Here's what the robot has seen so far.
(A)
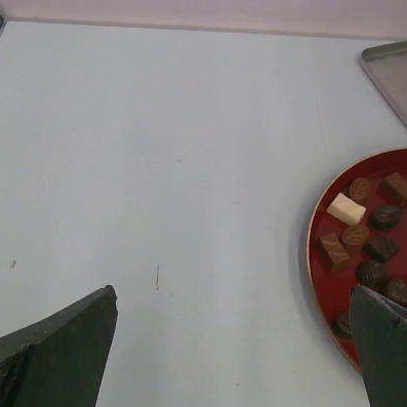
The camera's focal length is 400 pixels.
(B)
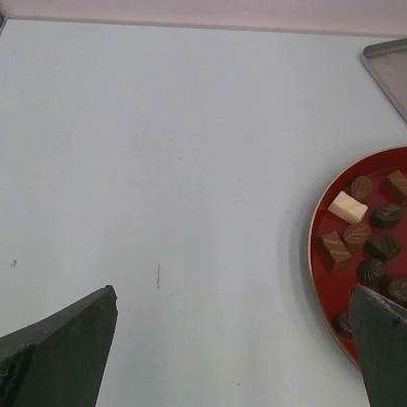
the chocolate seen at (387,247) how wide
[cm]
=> 2.8 centimeters
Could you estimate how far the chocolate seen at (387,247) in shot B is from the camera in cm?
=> 39.3 centimeters
